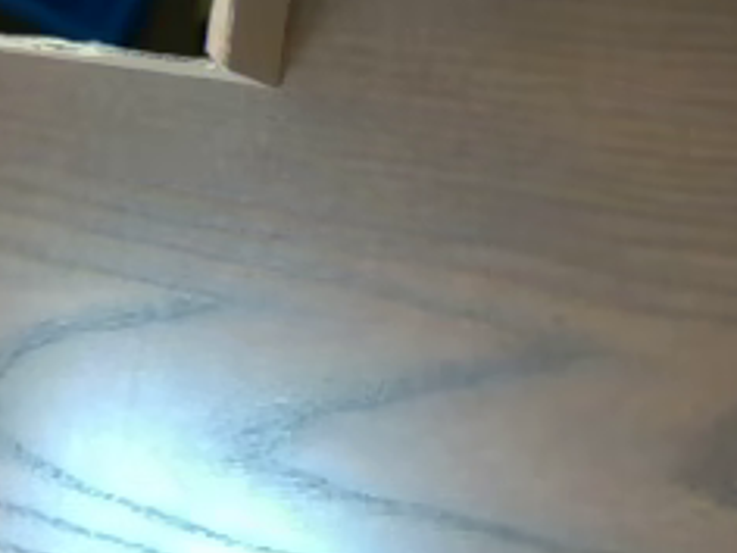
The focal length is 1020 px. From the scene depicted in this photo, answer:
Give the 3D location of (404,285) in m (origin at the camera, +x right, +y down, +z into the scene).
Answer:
(0.010, 0.003, 0.316)

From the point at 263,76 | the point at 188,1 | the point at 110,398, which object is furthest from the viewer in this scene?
the point at 110,398

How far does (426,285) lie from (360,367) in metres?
0.03

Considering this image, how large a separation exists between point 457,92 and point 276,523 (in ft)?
0.48

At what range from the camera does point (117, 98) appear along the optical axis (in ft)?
1.02

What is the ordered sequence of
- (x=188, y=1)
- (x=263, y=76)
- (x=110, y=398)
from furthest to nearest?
(x=110, y=398)
(x=188, y=1)
(x=263, y=76)

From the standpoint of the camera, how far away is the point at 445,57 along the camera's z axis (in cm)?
30.6

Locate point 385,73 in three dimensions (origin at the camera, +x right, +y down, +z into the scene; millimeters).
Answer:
(5, -62, 307)

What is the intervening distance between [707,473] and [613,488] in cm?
2.9

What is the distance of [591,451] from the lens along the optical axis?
0.32m

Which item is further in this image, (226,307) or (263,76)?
(226,307)

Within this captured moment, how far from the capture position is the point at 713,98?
1.006ft

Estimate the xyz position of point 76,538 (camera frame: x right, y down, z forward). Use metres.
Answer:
(-0.097, 0.086, 0.330)

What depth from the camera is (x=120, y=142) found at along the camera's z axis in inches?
12.26

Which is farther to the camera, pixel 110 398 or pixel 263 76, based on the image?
pixel 110 398

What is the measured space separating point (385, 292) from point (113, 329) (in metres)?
0.09

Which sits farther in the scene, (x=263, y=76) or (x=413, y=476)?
(x=413, y=476)

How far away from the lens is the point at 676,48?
30.5cm

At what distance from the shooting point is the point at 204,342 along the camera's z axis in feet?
1.05

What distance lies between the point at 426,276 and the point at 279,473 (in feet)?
0.26

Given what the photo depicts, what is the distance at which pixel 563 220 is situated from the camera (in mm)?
313

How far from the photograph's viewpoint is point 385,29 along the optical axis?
0.31 metres
